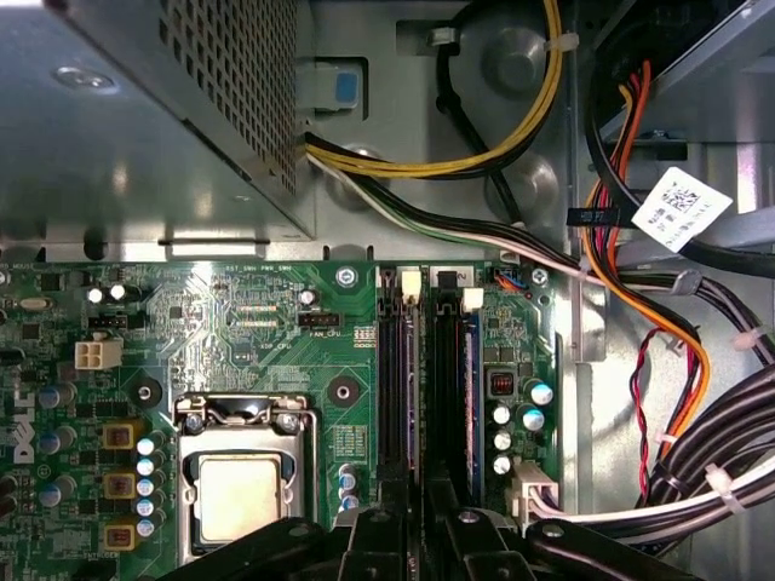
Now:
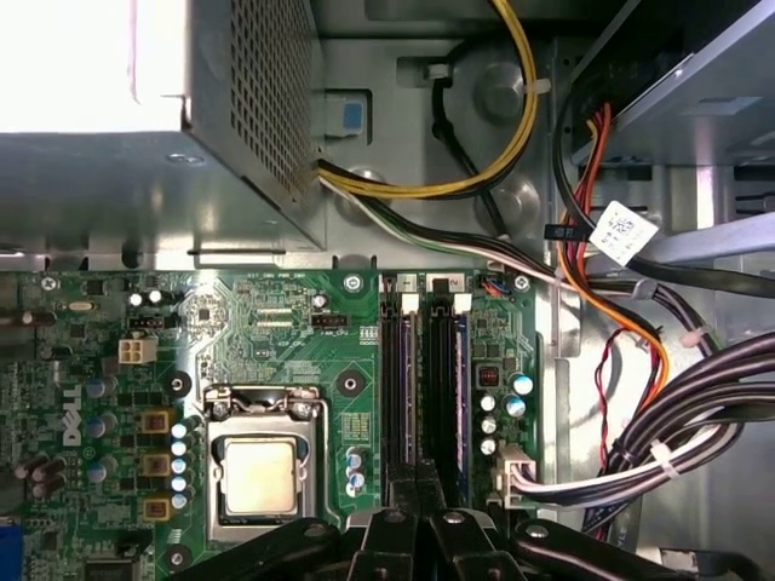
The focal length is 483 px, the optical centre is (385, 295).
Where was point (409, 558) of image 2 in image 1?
on the gripper
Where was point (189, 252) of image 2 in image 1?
[160, 242]
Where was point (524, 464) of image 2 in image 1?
[545, 486]
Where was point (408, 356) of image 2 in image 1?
[410, 361]
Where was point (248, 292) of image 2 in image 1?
[226, 287]
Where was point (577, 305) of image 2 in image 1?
[601, 302]
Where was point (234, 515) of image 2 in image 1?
[209, 543]
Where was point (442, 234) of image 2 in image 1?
[448, 220]
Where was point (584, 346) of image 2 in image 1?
[608, 349]
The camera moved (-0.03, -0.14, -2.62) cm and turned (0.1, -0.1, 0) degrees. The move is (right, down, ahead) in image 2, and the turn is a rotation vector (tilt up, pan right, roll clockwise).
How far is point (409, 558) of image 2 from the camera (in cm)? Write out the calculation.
In image 1: it moves with the camera, so can't triangulate
Depth ≈ 8.7 cm
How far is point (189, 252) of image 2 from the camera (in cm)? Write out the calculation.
In image 1: (160, 242)
Lens distortion: small
Without the rotation = (160, 242) rotated by (-0.1, 0.1, 0) degrees = (161, 243)
Parallax in x = 161 − 189 = -28 px
Pixels from centre = 161 − 385 = -224 px
Depth = (focal length × move right − pixels from centre × move ahead) ÷ parallax = (483 × (-0.03) − (-224) × (-2.62)) ÷ (-28) = (-14.49 − 586.88) ÷ (-28) = -601.37 ÷ (-28) = 21.5 cm
